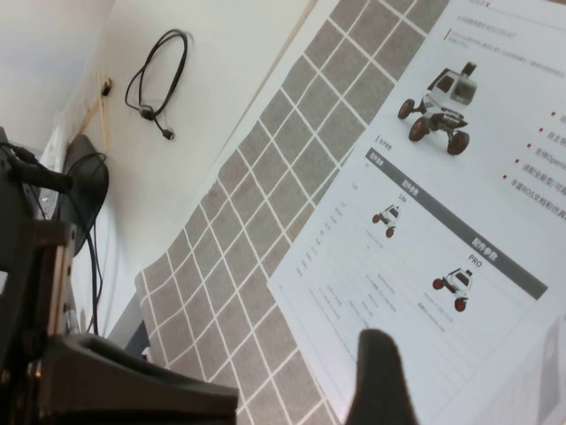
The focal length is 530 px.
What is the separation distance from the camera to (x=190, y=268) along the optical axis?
1.903 ft

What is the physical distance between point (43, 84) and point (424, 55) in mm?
875

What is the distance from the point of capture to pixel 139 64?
2.701 ft

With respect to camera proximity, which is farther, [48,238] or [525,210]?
[525,210]

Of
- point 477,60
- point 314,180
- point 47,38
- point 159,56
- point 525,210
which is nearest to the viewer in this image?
point 525,210

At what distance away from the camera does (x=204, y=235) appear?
576mm

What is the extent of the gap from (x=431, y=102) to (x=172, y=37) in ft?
1.561

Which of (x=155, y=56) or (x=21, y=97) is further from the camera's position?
(x=21, y=97)

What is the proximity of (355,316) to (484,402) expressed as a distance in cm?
11.1

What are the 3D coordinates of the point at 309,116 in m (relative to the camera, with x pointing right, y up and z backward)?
(0.027, 0.101, -0.504)

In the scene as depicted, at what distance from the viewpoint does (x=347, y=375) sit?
387 mm

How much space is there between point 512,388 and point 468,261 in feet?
0.257

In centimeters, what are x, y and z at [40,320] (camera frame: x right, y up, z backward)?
(-9.6, -3.8, -21.5)

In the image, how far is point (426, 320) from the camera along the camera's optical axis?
1.147 feet

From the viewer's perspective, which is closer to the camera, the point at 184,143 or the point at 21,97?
the point at 184,143

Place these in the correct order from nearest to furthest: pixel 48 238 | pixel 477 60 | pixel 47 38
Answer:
pixel 48 238 → pixel 477 60 → pixel 47 38

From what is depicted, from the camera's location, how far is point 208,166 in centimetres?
60.4

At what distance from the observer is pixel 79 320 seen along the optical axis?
2.457ft

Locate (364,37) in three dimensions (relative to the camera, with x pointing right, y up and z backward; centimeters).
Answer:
(7.4, 16.5, -47.6)

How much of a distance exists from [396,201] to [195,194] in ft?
0.930

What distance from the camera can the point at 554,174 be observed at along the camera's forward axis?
0.310 meters

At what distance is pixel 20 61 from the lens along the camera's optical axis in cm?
101.5

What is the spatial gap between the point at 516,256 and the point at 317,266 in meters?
0.164
